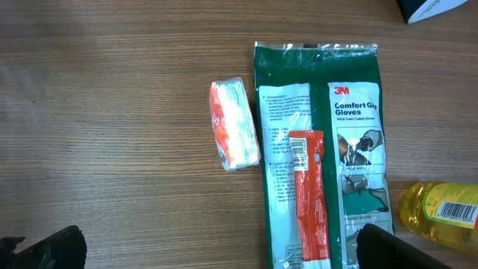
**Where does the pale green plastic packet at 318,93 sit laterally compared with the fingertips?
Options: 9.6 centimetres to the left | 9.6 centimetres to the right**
9.6 centimetres to the right

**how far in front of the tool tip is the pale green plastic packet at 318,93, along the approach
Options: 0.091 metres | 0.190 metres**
0.190 metres

